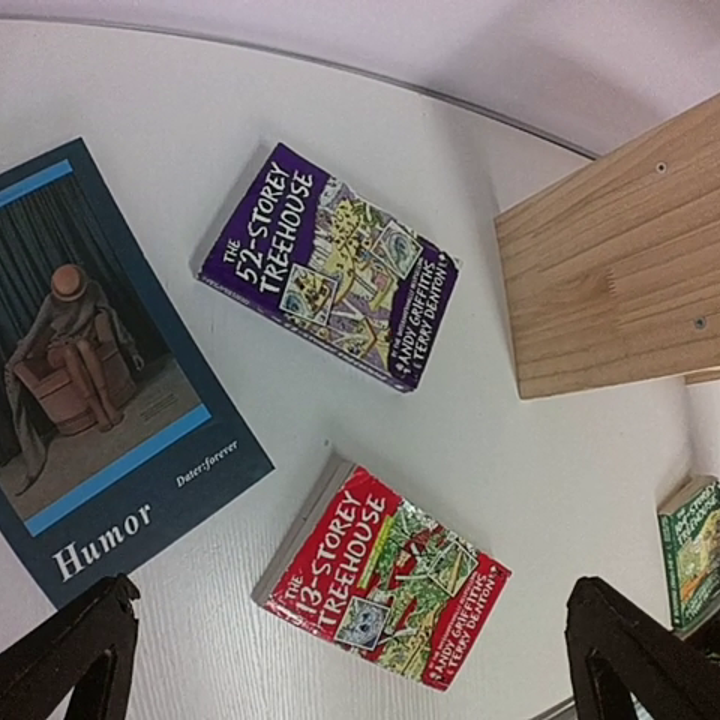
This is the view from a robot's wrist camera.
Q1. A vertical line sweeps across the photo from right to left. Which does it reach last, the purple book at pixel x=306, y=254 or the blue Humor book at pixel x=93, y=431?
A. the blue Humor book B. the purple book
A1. A.

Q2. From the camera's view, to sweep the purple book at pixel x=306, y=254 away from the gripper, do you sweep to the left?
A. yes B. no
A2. A.

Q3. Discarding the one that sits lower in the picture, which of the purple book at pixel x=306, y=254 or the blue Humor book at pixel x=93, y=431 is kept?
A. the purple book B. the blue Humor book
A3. A.

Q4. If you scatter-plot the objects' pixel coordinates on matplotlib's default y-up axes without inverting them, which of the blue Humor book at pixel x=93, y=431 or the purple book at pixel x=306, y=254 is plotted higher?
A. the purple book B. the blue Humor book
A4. B.

